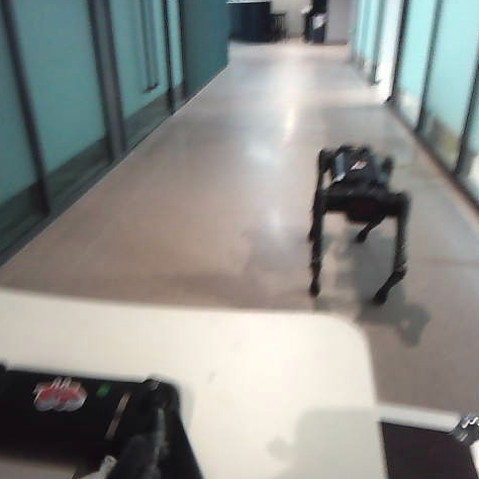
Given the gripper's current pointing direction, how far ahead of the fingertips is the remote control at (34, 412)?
19.8 centimeters
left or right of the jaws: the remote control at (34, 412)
Left
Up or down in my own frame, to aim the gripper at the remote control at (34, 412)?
Down
